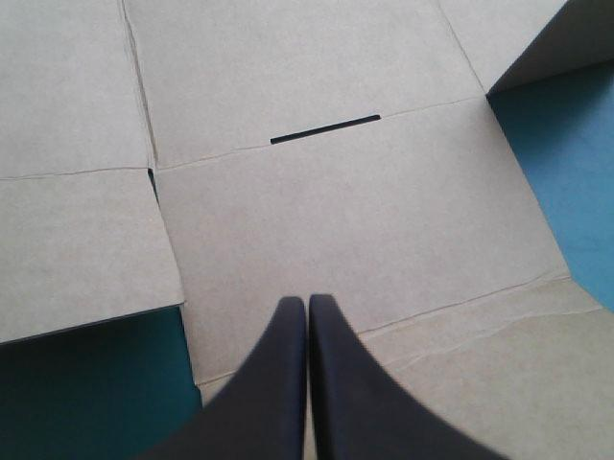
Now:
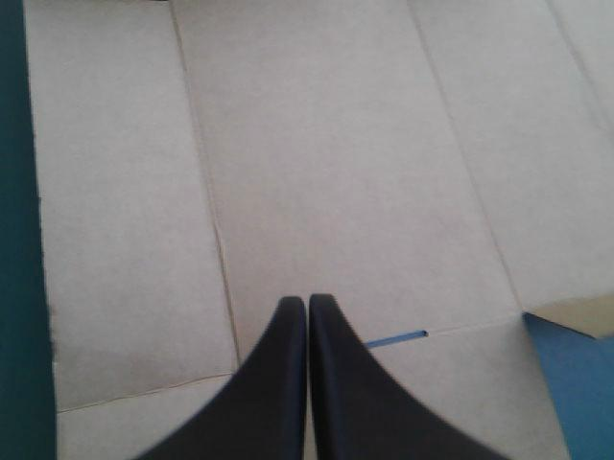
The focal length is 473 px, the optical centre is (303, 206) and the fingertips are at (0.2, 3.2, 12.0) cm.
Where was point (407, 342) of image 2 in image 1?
[357, 125]
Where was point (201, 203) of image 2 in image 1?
out of view
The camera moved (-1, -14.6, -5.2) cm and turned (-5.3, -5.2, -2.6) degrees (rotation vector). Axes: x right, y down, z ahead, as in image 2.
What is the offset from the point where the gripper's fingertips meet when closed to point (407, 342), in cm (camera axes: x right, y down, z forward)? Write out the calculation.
Same point in image 1: (357, 125)
Lens distortion: small
With the camera's turn undone = (357, 125) rotated by (5.3, 5.2, 2.6) degrees = (407, 81)
Shift in y = 81 - 342 = -261 px
Pixels from centre = 81 - 206 = -125 px
Depth = (focal length * move down - pixels from centre * move ahead) / shift = (473 * (-14.6) - (-125) * (-5.2)) / (-261) = (-6905.8 - 650) / (-261) = -7555.8 / (-261) = 28.9 cm
Right of the camera = (x - centre x) * depth / focal length = (407 - 303) * 28.9 / 473 = 6.4 cm
Down from the camera = (y - centre y) * depth / focal length = (342 - 206) * 28.9 / 473 = 8.3 cm
From the fingertips = (right, down, depth) - fingertips = (6.4, 8.3, 28.9) - (0.2, 3.2, 12.0) = (6.2, 5.1, 16.9) cm
Between the fingers? no
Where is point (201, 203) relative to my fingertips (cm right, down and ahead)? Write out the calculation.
Same point in image 1: out of view, so can't triangulate
Depth: about 30.8 cm
Right of the camera = (x - centre x) * depth / focal length = (201 - 303) * 30.8 / 473 = -6.6 cm
Down from the camera = (y - centre y) * depth / focal length = (203 - 206) * 30.8 / 473 = -0.2 cm
From the fingertips = (right, down, depth) - fingertips = (-6.6, -0.2, 30.8) - (0.2, 3.2, 12.0) = (-6.8, -3.4, 18.8) cm
Between the fingers? no
